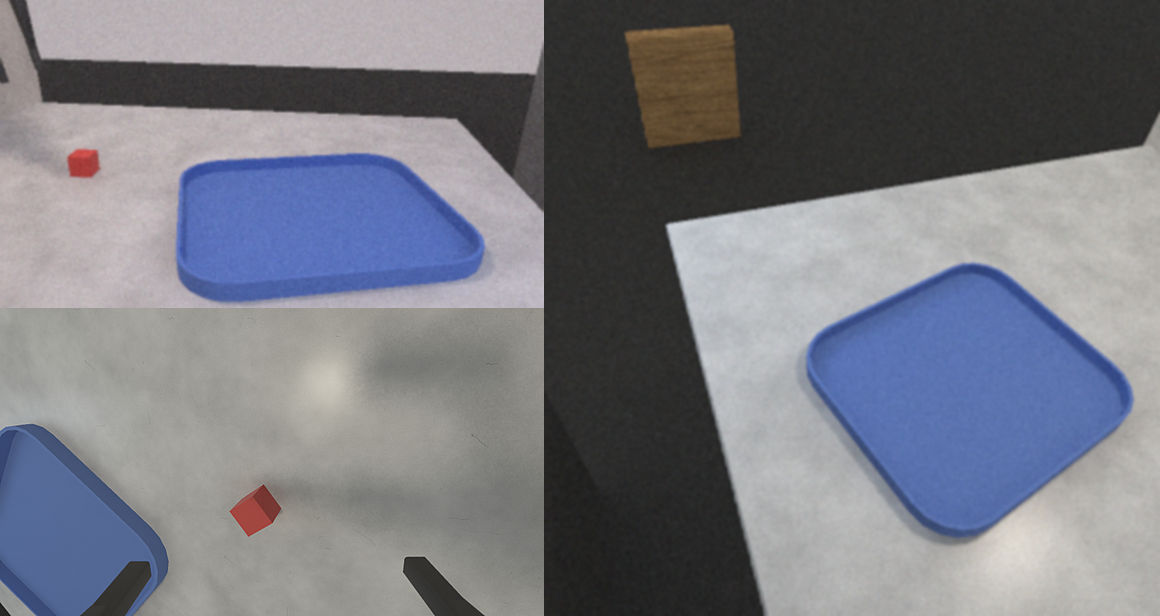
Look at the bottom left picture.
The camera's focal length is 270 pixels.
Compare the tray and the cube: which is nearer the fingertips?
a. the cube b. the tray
a. the cube
